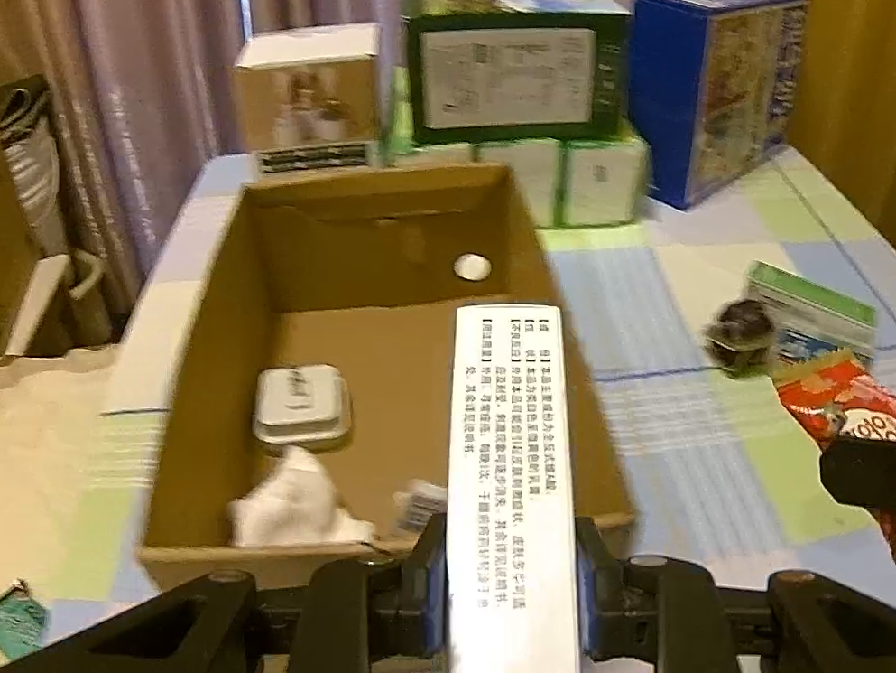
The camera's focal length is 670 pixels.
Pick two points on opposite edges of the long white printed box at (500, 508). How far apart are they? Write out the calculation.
Physical size ≈ 2.5 cm
Edges: (449, 508), (572, 509)
Apparent size = √((572 - 449)² + (509 - 508)²) = 123 px
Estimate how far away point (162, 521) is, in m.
0.272
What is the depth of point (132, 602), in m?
0.355
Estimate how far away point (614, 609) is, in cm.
9.9
